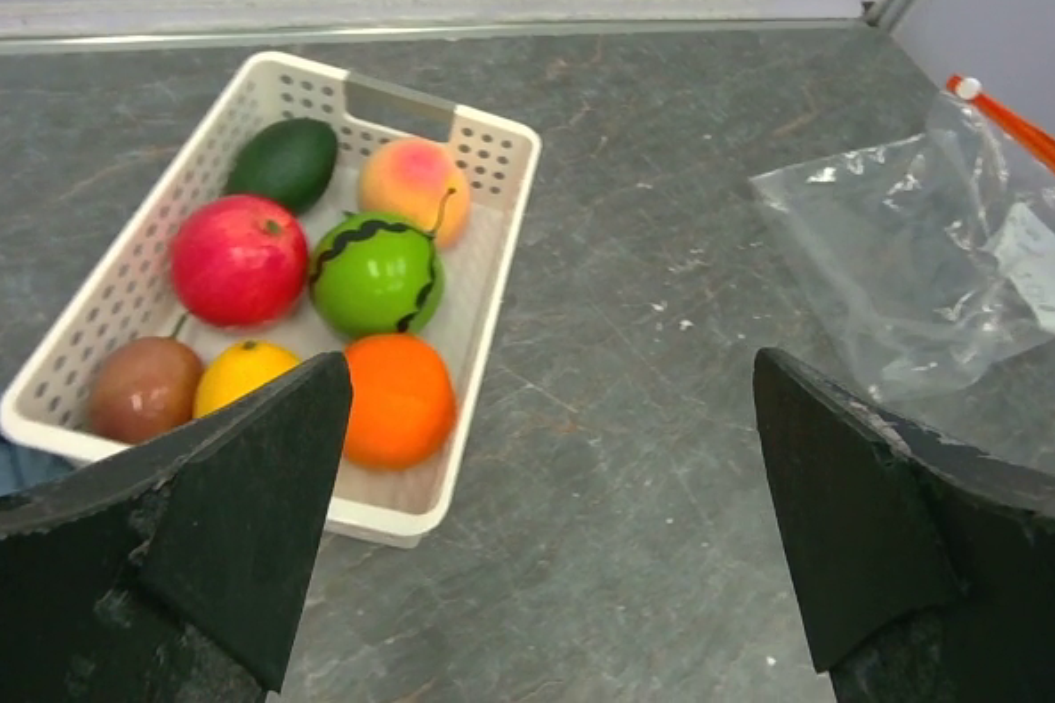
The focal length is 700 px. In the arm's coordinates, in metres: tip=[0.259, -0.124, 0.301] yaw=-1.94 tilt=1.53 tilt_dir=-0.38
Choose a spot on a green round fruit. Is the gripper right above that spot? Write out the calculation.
Green round fruit: pixel (376, 266)
Spot straight below the gripper: (427, 628)
Gap right in the image: about -0.054 m
Gap up in the image: about 0.174 m
Image right, in the arm's axes = (cos(yaw), sin(yaw)) = (cos(-1.94), sin(-1.94)) = (-0.361, -0.933)
Image up, in the arm's axes = (-sin(yaw), cos(yaw)) = (0.933, -0.361)
Move = gap right * image right + gap up * image up = -0.054 * (-0.361, -0.933) + 0.174 * (0.933, -0.361) = (0.182, -0.012) m
New position = tip + move = (0.259, -0.124) + (0.182, -0.012) = (0.441, -0.136) m
Distance to move = sqrt(0.182^2 + (-0.012)^2) = 0.182 m
Lined up (within 0.02 m)? 0.182 >= 0.02, so no
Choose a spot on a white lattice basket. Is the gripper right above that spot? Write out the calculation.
White lattice basket: pixel (127, 301)
Spot straight below the gripper: (427, 628)
Gap right in the image: about -0.188 m
Gap up in the image: about 0.150 m
Image right, in the arm's axes = (cos(yaw), sin(yaw)) = (cos(-1.94), sin(-1.94)) = (-0.361, -0.933)
Image up, in the arm's axes = (-sin(yaw), cos(yaw)) = (0.933, -0.361)
Move = gap right * image right + gap up * image up = -0.188 * (-0.361, -0.933) + 0.150 * (0.933, -0.361) = (0.208, 0.121) m
New position = tip + move = (0.259, -0.124) + (0.208, 0.121) = (0.467, -0.003) m
Distance to move = sqrt(0.208^2 + 0.121^2) = 0.241 m
Lined up (within 0.02 m)? 0.241 >= 0.02, so no
